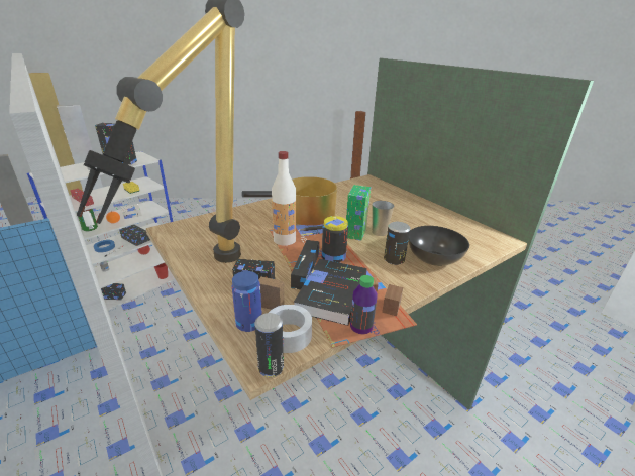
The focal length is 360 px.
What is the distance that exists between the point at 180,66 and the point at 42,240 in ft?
4.242

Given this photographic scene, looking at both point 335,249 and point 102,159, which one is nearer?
point 102,159

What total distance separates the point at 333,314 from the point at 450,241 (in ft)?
1.737

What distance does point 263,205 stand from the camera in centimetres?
148.0

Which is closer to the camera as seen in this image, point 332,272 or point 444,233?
point 332,272

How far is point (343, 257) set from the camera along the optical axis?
1121 mm

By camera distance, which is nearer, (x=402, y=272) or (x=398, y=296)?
(x=398, y=296)

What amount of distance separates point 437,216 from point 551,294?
162.1 centimetres

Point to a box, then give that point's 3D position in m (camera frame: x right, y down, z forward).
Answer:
[357,211], at (0.133, -0.088, 1.202)

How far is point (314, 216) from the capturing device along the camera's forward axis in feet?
4.316

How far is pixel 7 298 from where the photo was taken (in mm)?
1637

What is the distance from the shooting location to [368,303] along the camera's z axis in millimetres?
816

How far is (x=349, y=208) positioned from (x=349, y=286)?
0.331m

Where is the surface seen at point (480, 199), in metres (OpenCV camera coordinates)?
(0.612, -0.146, 1.369)

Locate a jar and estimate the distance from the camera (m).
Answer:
(334, 239), 1.074 m

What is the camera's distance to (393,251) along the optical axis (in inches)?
43.32

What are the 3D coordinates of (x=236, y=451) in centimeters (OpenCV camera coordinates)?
(-33.5, 88.8, 151.6)

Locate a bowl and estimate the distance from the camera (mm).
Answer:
[437, 244], 1209 mm

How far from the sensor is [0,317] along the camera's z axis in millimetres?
1653

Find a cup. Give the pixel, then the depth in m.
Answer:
[382, 217], 1.237 m

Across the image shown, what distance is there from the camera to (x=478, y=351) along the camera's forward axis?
5.155 ft
